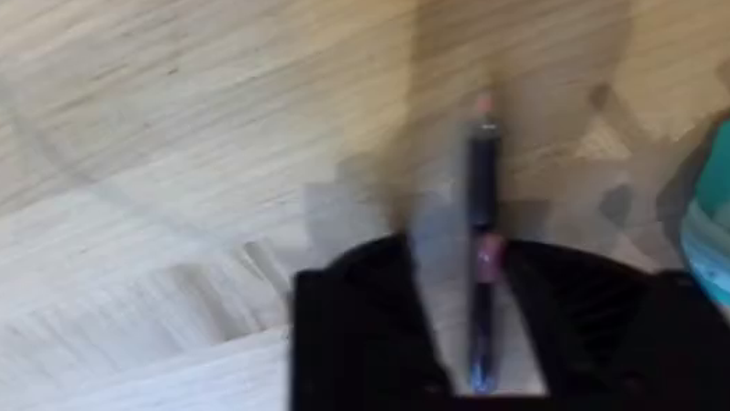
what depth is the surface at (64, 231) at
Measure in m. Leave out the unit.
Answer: 0.202
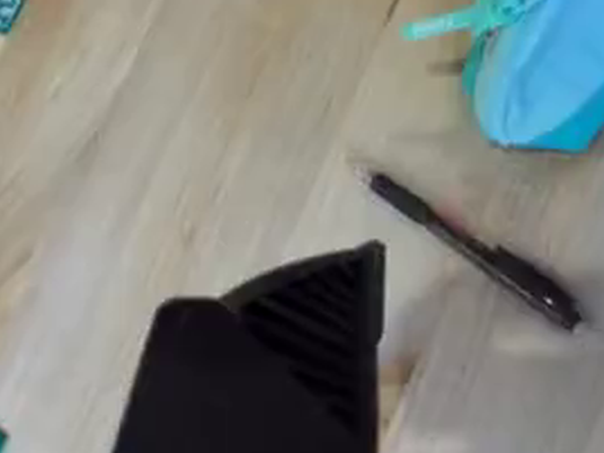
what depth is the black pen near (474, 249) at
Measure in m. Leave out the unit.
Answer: 0.408
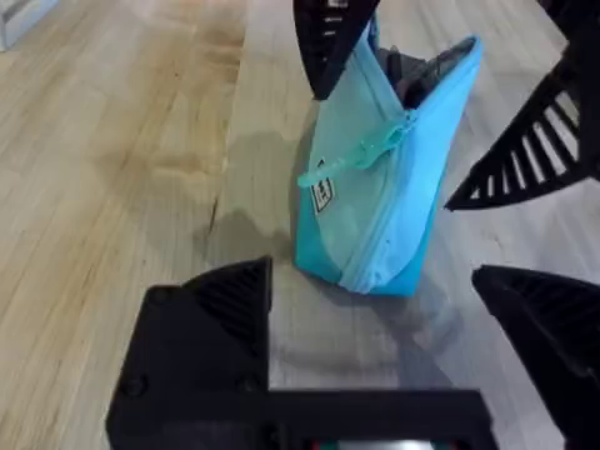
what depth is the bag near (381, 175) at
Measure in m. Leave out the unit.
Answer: 0.234
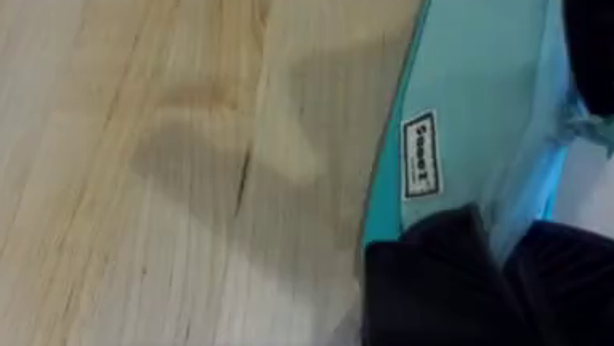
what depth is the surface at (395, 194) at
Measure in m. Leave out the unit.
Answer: 0.210
